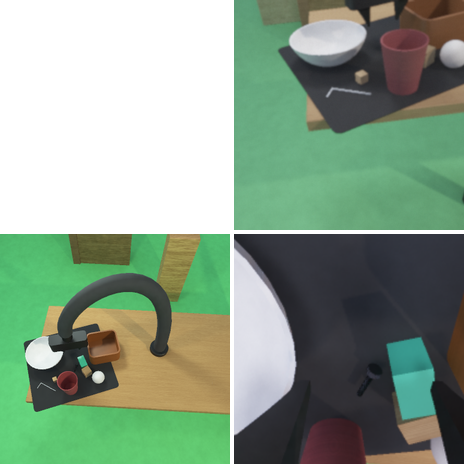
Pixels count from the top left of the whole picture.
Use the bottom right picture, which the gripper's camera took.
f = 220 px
Question: Which has the larger depth value, the block at pixel <412, 377> or the bolt at pixel <372, 374>?
Answer: I think the bolt.

Question: Looking at this photo, what's the depth of the point at <389, 371>?
Answer: Depth: 8.3 inches.

Question: Now determine: the point at <366, 259> or the point at <461, 363>, which is farther from the camera?
Answer: The point at <461, 363>.

Question: Tell me the distance from the viewpoint to the point at <321, 412>.
Answer: Roughly 10.0 inches from the viewpoint.

Question: Estimate the distance from the camera to the point at <278, 359>.
Answer: The point at <278, 359> sits about 6.2 inches away.

Question: distance from camera to the point at <422, 430>?
Answer: Approximately 8.3 inches.

Question: Camera distance of the point at <239, 364>?
Answer: Approximately 7.3 inches.

